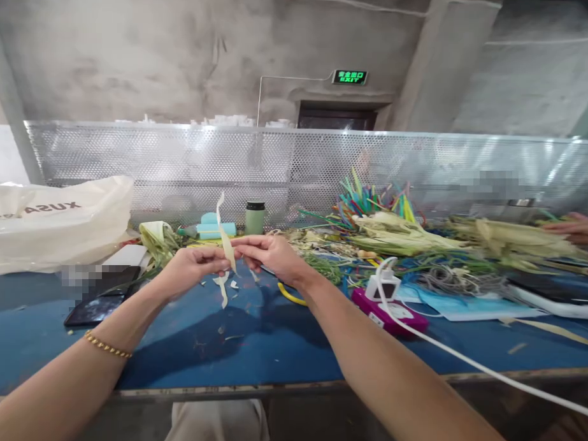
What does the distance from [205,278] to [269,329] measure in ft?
0.668

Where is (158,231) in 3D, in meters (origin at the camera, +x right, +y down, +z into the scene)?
(-0.364, 0.040, 0.464)

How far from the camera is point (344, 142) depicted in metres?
1.024

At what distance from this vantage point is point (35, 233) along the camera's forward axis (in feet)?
0.912

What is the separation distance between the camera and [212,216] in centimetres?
71.8

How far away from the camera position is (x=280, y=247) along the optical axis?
12.20 inches

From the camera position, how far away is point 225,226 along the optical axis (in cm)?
68.4

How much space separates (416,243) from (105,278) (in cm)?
77.8

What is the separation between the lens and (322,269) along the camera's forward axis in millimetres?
505

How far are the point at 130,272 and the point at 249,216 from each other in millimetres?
436

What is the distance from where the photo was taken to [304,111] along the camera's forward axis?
7.709 feet

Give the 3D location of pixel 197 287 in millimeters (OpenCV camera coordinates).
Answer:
(-201, 190, 378)

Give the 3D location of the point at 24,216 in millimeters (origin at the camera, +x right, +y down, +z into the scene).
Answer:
(-692, -17, 339)

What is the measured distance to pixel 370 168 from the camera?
0.895m

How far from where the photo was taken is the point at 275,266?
287 mm
